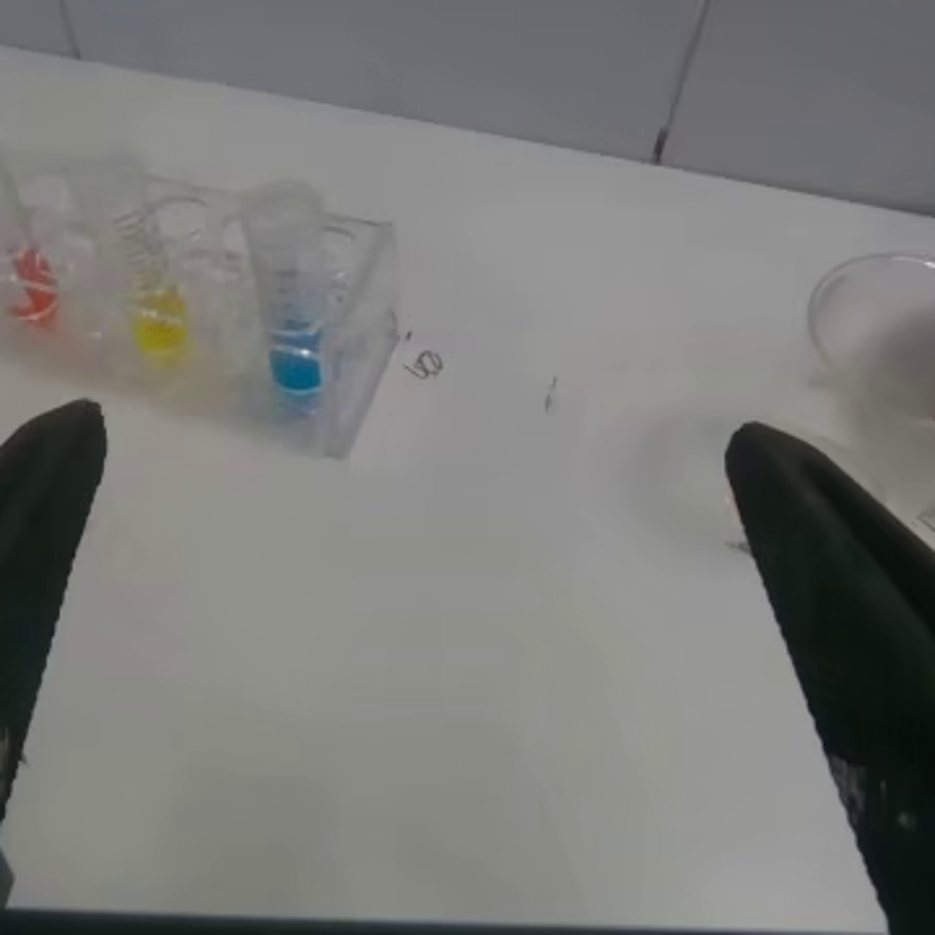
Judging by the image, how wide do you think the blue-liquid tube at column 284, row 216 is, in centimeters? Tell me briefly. The estimated width of the blue-liquid tube at column 284, row 216 is 3 centimeters.
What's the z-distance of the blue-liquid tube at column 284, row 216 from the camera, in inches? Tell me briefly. The blue-liquid tube at column 284, row 216 lies at roughly 13 inches from the camera.
